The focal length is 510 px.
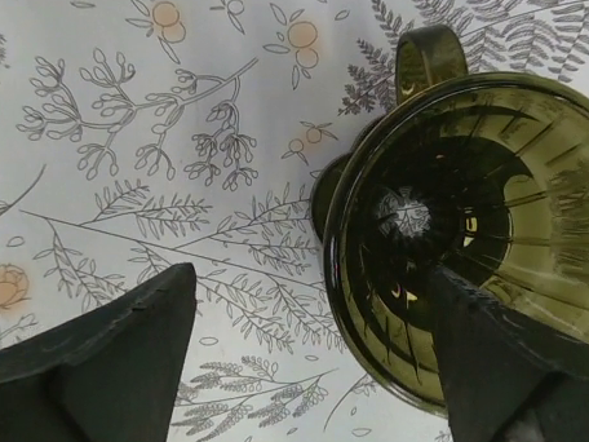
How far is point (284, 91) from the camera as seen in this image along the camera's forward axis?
21.8 centimetres

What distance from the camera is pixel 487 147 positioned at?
175mm

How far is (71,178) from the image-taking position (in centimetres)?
21.5

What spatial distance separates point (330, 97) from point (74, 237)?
0.411 feet

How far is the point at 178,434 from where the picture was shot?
234 mm

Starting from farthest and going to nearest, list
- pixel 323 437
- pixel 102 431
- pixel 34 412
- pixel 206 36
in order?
pixel 323 437 → pixel 206 36 → pixel 102 431 → pixel 34 412

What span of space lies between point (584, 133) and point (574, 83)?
94 mm

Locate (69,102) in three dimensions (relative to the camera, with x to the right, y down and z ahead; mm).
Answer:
(-94, -49, 211)

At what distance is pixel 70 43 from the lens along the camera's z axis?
0.683ft

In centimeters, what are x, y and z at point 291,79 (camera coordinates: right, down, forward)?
(-0.1, -6.1, 21.7)

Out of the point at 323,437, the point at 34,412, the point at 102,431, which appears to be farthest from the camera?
the point at 323,437

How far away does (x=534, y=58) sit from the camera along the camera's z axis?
22.5 cm

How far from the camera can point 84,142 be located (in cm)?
21.4

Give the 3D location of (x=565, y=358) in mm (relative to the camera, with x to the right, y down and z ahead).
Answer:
(42, 21, 76)

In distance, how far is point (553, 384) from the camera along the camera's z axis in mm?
68

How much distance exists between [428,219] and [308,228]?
5.3cm

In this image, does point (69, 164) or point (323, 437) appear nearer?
point (69, 164)

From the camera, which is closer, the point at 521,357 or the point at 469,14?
the point at 521,357

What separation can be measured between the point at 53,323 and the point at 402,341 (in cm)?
15.1

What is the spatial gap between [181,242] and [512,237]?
0.137 metres

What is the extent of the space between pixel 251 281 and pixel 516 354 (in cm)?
15.7

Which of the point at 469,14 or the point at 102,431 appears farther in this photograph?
the point at 469,14

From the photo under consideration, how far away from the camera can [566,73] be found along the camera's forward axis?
227 mm
